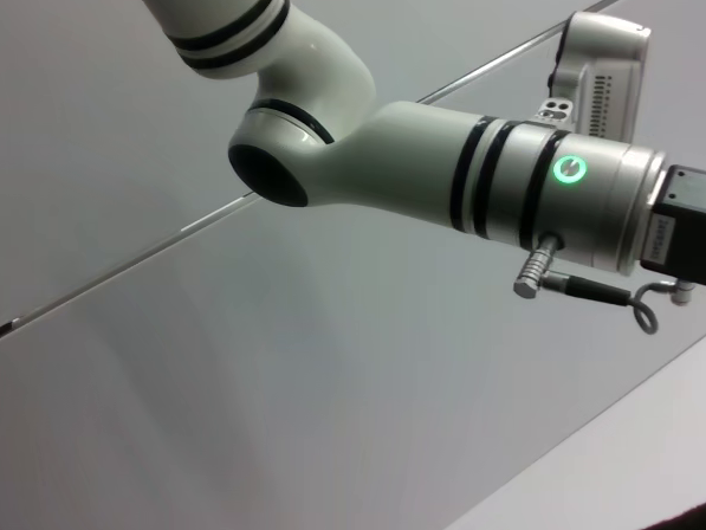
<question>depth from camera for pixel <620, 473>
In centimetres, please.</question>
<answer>68.3 cm.</answer>
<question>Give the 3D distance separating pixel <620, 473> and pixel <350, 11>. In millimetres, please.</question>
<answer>488 mm.</answer>
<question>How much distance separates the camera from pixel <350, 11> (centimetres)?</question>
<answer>50.9 cm.</answer>
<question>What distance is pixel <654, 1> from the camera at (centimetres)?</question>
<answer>62.6 cm.</answer>
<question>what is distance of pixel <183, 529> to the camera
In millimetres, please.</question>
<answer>585 mm.</answer>
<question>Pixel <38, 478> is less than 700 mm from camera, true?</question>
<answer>Yes.</answer>
